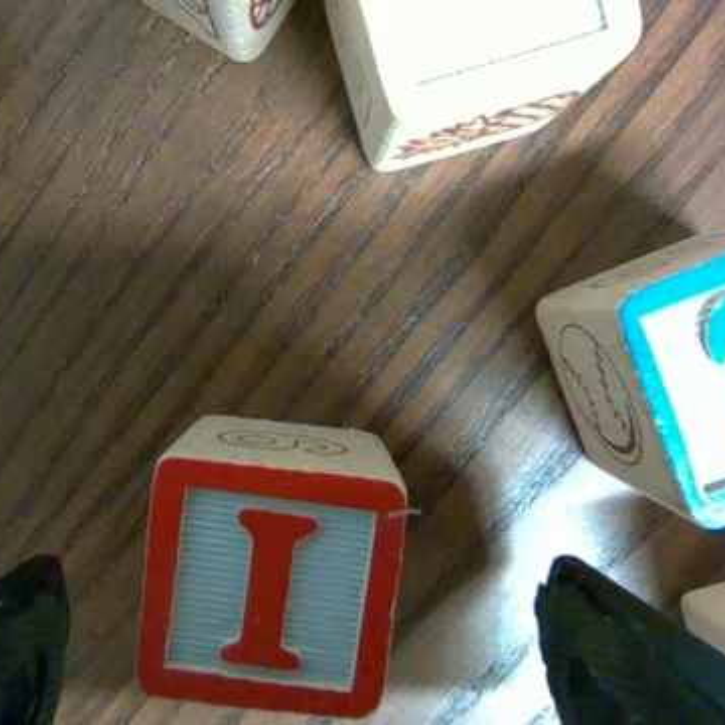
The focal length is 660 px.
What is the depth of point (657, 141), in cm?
10.2
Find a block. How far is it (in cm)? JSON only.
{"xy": [280, 500], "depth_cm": 7.6}
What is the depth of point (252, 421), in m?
0.104
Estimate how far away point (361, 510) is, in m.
0.076
